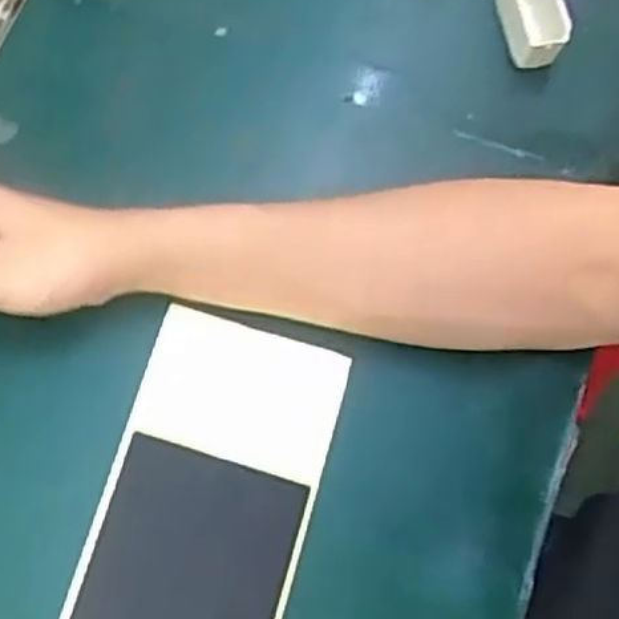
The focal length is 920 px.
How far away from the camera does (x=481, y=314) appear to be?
47.5 centimetres

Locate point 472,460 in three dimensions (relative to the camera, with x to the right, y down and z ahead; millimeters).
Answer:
(87, 82, 510)

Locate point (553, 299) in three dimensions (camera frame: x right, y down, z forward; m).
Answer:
(0.119, -0.005, 0.468)

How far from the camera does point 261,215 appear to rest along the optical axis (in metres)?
0.478

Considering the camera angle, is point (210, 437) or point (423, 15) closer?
point (210, 437)

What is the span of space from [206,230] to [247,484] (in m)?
0.137

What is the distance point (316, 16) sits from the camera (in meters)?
0.591

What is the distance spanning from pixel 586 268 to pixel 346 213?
0.399ft

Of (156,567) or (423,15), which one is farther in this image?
(423,15)

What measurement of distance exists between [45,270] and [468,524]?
0.262m

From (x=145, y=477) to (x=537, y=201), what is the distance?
0.249 metres

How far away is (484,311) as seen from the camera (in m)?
0.474

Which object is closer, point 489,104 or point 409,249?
point 409,249

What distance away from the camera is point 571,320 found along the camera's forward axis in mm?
473

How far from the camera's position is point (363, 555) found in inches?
19.61

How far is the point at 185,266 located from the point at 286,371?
9.1 cm

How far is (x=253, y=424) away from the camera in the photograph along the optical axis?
516 mm

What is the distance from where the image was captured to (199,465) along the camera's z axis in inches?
19.17

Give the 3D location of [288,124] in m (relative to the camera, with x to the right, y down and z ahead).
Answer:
(-0.013, -0.114, 0.563)

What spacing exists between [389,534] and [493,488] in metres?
0.062

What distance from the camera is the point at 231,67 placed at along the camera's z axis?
57.0 centimetres
